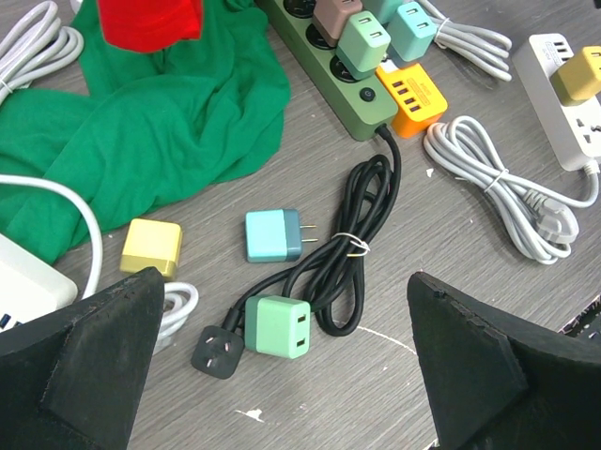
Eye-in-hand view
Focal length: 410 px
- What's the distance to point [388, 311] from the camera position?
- Approximately 35.7 cm
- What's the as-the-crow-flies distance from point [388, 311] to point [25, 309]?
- Approximately 28.0 cm
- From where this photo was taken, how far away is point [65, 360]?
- Approximately 8.2 cm
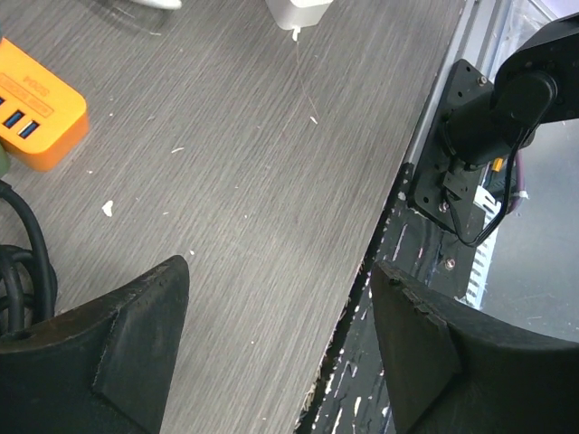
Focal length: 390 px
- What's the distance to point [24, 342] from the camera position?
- Approximately 6.8 cm
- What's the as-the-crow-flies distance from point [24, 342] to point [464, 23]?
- Approximately 54.3 cm
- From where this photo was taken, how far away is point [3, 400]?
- Approximately 5.5 cm
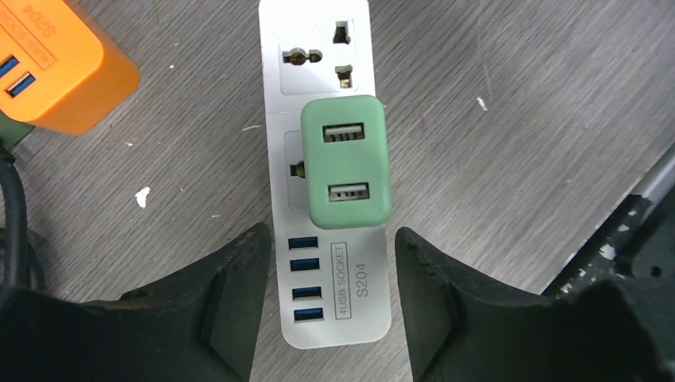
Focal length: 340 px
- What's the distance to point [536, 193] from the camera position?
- Approximately 18.8 cm
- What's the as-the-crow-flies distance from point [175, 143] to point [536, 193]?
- Approximately 19.4 cm
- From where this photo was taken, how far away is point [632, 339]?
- Approximately 3.4 cm
